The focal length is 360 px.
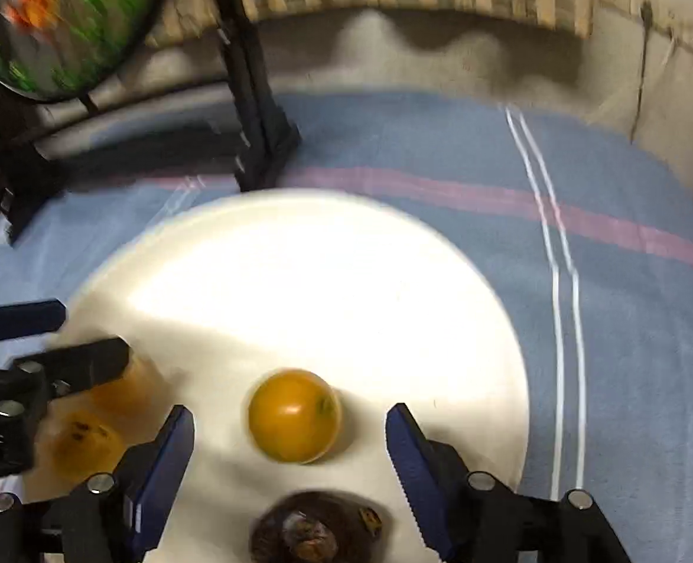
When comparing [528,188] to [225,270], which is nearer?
[225,270]

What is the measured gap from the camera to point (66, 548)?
0.038 m

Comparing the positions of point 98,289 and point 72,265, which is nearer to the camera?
point 98,289

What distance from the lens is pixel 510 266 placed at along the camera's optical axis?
20.0cm

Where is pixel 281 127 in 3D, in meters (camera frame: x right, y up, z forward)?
(-0.055, 0.142, 0.309)

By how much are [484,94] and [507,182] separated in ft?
2.235

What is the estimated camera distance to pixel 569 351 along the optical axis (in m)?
0.161

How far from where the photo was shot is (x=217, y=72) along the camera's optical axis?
23.5cm

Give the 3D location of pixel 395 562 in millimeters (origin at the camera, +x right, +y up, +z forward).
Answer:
(23, -102, 104)

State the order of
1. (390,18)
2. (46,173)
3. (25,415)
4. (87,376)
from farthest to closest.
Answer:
(390,18) > (46,173) > (87,376) > (25,415)

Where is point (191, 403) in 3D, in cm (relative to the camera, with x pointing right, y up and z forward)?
(-7.8, -6.2, 16.5)

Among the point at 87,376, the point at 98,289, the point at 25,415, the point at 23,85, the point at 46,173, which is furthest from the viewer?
the point at 46,173

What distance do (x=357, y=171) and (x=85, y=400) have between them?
247 millimetres

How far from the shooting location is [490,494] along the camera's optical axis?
2.71 inches

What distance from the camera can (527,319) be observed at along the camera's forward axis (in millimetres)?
176

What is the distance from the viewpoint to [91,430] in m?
0.122

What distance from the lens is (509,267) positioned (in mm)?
199

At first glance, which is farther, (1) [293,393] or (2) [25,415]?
(1) [293,393]

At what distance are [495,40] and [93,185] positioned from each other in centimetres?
84.0

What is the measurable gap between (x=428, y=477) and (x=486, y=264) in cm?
15.0

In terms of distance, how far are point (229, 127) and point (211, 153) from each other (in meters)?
0.032

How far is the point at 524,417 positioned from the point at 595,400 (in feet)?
0.188

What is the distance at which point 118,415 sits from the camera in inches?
5.78
